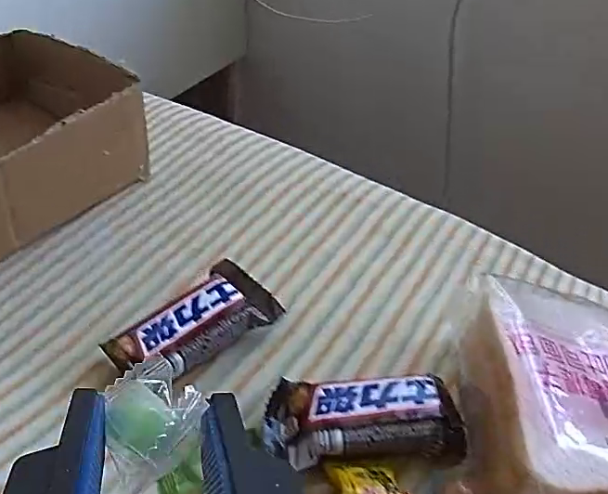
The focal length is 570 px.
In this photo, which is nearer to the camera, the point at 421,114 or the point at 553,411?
the point at 553,411

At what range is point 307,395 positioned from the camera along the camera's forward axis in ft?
0.72

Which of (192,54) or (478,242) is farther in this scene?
(192,54)

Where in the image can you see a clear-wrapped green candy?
(148,426)

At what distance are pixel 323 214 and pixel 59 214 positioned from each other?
0.482 ft

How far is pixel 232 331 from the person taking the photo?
0.797 ft

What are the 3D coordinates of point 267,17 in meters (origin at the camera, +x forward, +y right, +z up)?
(0.721, -0.036, 0.304)

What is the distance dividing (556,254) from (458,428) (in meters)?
0.51

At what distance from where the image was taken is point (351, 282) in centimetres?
28.9

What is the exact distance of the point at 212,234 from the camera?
1.002 feet

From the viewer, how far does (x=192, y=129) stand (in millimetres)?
379

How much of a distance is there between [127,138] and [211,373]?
14.7cm

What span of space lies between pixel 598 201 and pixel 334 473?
1.775ft

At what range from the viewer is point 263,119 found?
2.720 ft

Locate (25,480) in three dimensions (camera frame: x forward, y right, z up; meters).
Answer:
(0.080, -0.044, -0.039)

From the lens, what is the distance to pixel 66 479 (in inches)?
3.21

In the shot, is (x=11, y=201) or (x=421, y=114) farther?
(x=421, y=114)

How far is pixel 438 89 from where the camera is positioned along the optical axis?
647mm
